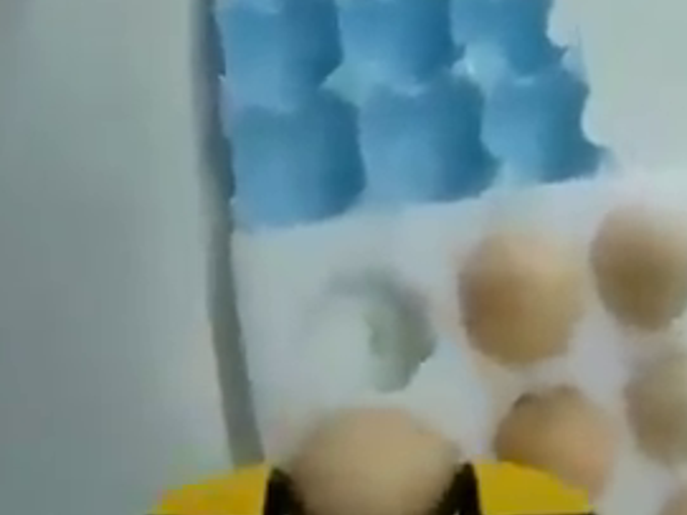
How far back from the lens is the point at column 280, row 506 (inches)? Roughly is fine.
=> 4 in
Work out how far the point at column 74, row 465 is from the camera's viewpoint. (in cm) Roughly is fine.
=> 18 cm
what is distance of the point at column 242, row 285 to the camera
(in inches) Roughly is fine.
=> 7 in
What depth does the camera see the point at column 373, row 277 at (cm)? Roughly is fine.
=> 17 cm
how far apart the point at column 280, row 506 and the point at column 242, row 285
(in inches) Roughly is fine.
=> 3 in
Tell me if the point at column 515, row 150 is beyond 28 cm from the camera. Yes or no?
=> No
